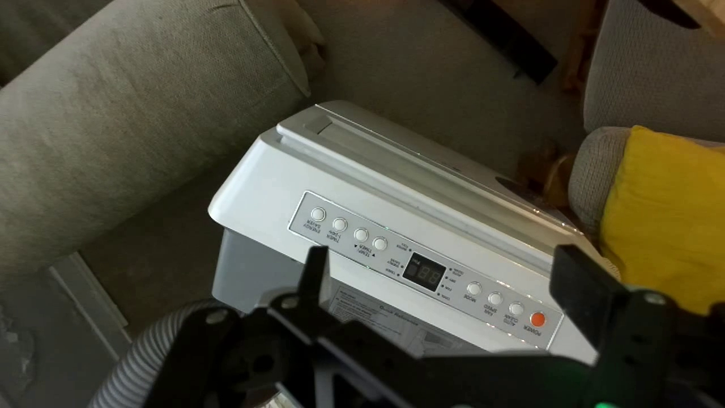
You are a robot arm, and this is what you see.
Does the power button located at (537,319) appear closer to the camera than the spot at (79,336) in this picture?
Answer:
yes
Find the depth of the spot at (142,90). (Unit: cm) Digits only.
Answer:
55.7
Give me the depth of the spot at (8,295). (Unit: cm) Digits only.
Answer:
114.0
